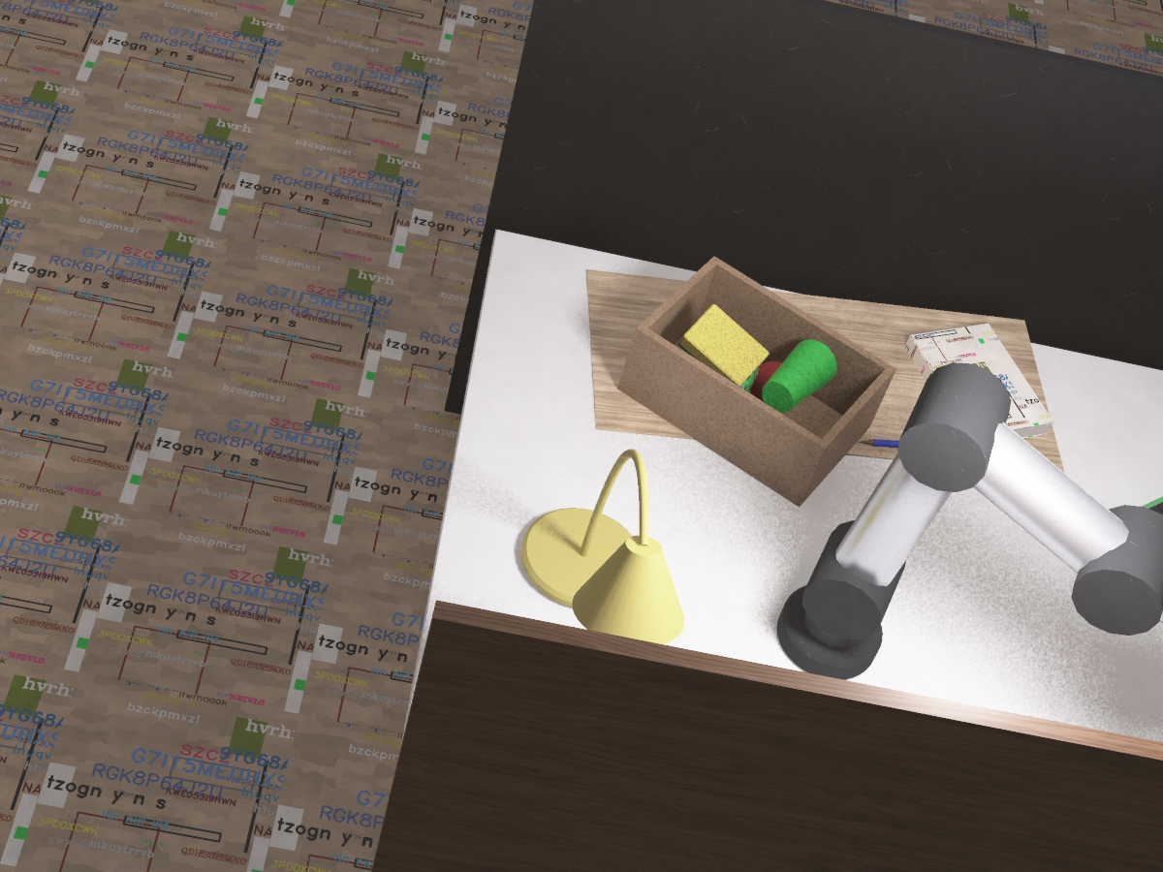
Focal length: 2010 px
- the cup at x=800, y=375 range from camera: 267 centimeters
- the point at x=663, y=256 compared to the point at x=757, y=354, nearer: the point at x=757, y=354
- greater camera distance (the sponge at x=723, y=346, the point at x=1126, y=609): the sponge at x=723, y=346
